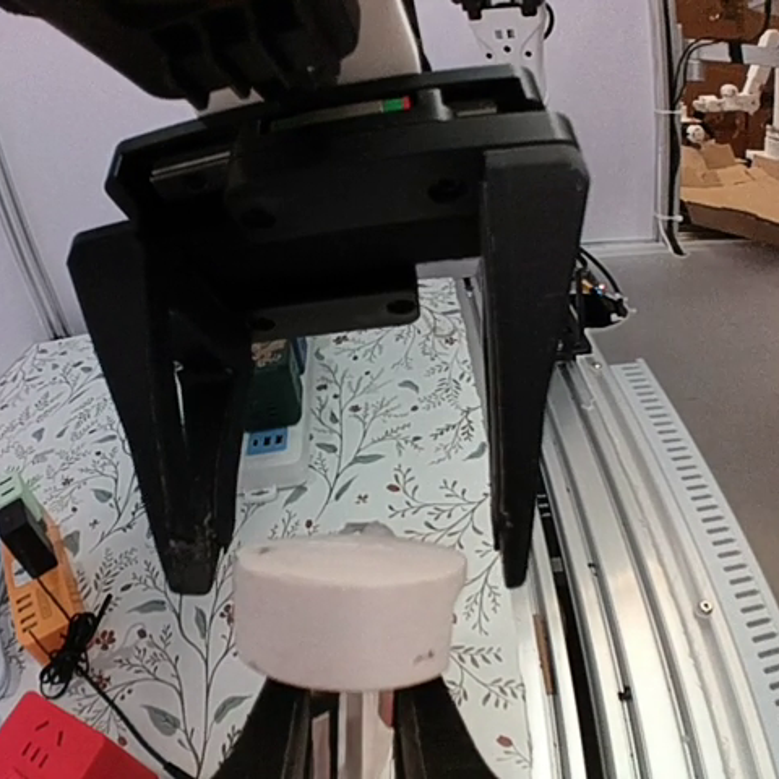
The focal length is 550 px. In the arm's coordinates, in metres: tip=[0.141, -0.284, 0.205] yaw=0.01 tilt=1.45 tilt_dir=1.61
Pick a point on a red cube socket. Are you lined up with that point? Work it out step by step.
Red cube socket: pixel (43, 742)
Where the gripper would land, going straight down: (353, 668)
Gap right in the picture ≈ -0.164 m
Gap up in the picture ≈ 0.022 m (measured parallel to the ground, though from here the point appears below the landing spot)
Picture right, in the arm's axes = (cos(yaw), sin(yaw)) = (cos(0.01), sin(0.01)) = (1.000, 0.010)
Picture up, in the arm's axes = (-sin(yaw), cos(yaw)) = (-0.010, 1.000)
Move = gap right × picture right + gap up × picture up = -0.164 × (1.000, 0.010) + 0.022 × (-0.010, 1.000) = (-0.164, 0.020) m
Target = tip + move = (0.141, -0.284) + (-0.164, 0.020) = (-0.023, -0.264) m
Distance to move = √((-0.164)² + 0.020²) = 0.165 m
Lined up (within 0.02 m)? 0.165 ≥ 0.02, so no
